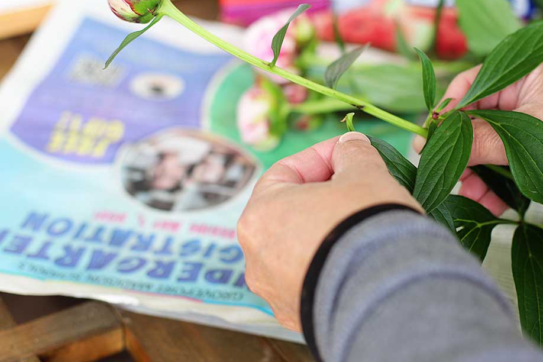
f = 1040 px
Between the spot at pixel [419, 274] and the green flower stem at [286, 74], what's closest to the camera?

the spot at pixel [419, 274]

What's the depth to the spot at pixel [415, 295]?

451 mm

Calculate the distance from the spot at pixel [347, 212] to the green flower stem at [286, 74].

113 mm

